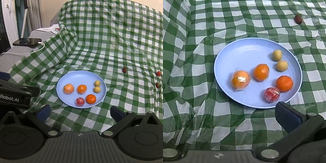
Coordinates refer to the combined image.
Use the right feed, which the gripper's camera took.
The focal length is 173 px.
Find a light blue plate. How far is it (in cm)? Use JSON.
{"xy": [244, 50], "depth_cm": 43.0}
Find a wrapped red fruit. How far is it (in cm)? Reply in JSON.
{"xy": [272, 94], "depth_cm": 32.5}
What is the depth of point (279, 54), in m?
0.401
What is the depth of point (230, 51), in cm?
42.0
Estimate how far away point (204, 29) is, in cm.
49.8
